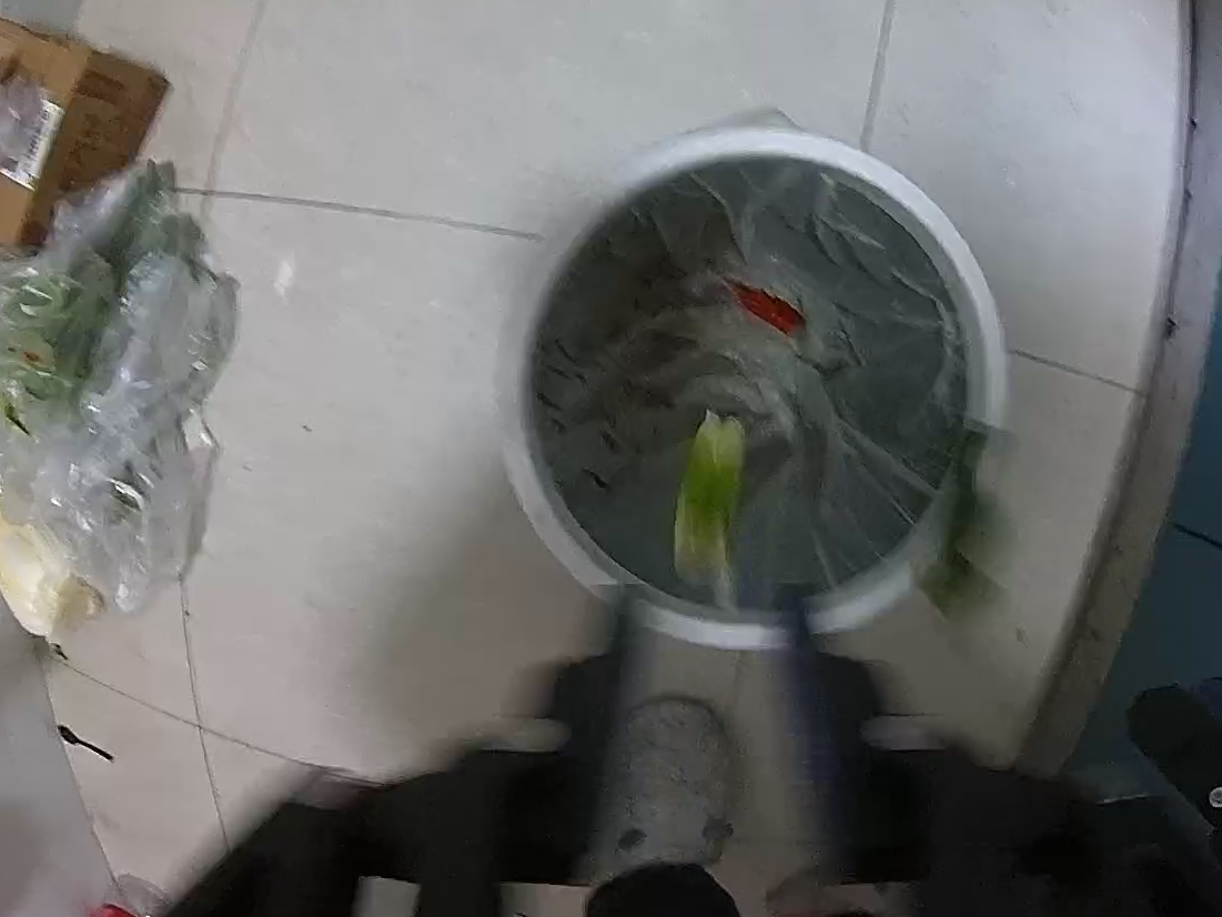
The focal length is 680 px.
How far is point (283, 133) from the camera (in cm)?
47.6
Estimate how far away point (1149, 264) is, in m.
0.58
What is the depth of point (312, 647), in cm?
56.0
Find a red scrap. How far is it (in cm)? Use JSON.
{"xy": [769, 309], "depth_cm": 48.6}
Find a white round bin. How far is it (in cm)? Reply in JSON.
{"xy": [975, 295], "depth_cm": 30.1}
